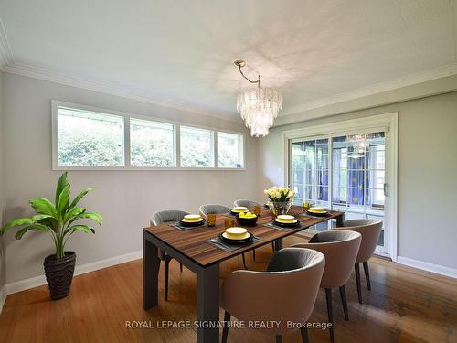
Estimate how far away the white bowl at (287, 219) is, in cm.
202.1
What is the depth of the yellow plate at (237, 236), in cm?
155.3
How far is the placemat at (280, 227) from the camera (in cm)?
196.0
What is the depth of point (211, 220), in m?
2.006
